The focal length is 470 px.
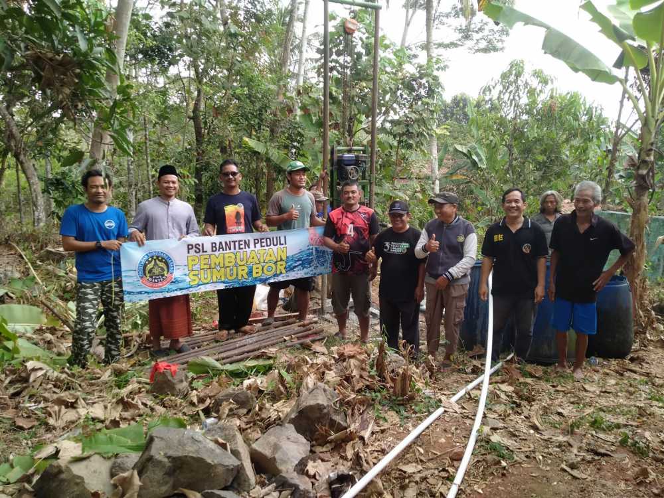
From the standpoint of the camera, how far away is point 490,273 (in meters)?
4.62

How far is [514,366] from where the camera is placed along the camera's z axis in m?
4.48

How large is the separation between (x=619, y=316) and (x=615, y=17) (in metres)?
3.39

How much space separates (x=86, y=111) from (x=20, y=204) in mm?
6816

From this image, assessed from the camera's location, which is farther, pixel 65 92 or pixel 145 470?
pixel 65 92

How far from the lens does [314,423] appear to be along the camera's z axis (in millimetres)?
3117

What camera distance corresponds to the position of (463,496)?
268 centimetres

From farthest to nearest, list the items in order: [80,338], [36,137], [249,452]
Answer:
[36,137] → [80,338] → [249,452]

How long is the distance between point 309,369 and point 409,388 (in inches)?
33.1

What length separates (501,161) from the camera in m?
10.8

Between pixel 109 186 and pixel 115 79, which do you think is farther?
pixel 115 79

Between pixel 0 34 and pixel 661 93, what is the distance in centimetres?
628

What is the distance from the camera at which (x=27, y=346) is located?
4.12 metres

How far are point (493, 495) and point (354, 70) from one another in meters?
8.06

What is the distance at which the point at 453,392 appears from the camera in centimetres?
402

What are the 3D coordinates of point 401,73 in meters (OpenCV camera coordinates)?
(1.44, -3.65, 9.84)

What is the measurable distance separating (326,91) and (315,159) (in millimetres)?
3649

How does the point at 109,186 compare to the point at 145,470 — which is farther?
the point at 109,186

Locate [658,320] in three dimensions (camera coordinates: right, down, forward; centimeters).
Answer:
(426, 93, 618)

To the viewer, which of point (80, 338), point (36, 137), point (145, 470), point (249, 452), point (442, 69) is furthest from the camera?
point (442, 69)

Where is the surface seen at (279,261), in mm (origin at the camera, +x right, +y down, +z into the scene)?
(-588, 137, 5266)

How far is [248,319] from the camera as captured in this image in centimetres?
544

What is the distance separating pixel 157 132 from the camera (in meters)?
10.7
